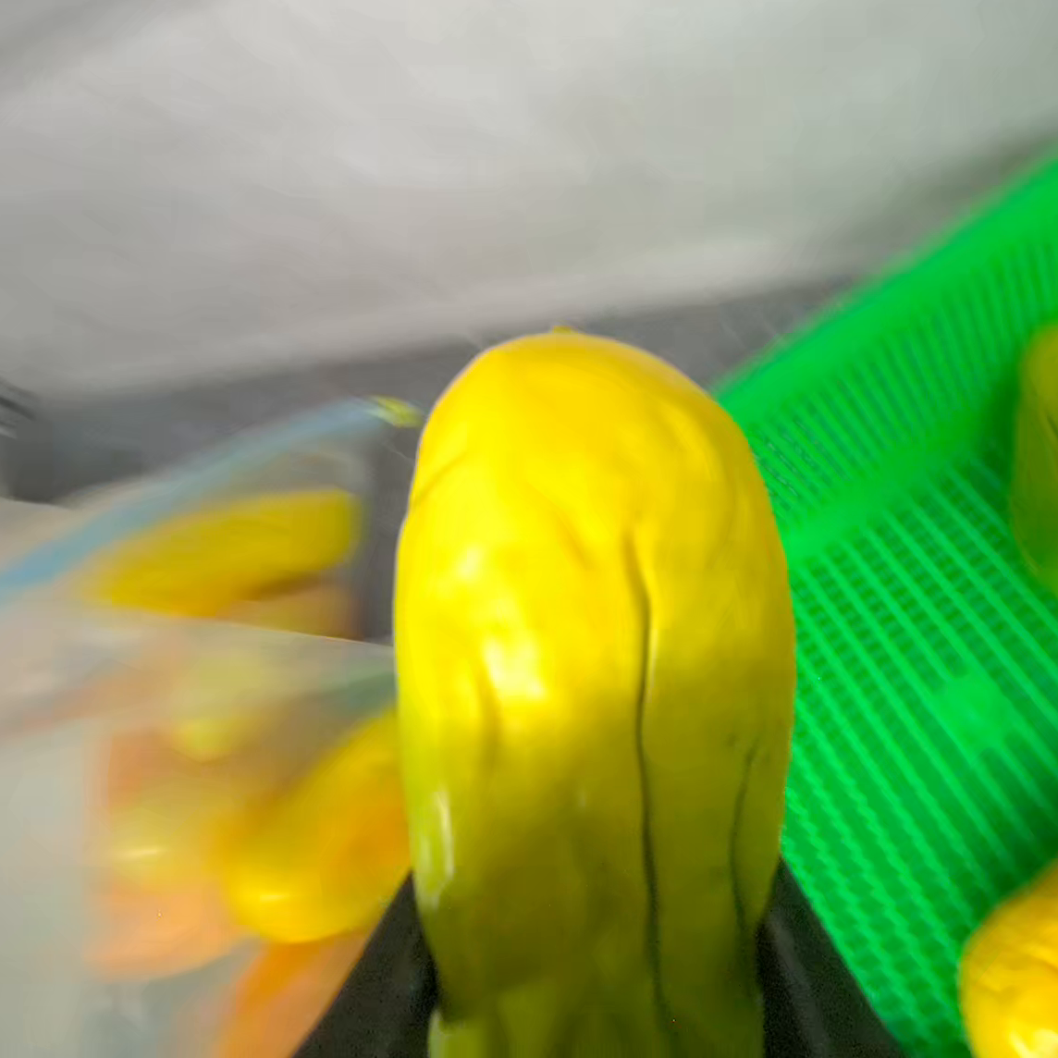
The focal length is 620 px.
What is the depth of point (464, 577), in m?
0.067
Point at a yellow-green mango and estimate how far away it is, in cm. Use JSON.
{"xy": [591, 670], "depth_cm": 6.7}
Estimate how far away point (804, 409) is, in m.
0.236
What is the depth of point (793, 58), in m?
0.285
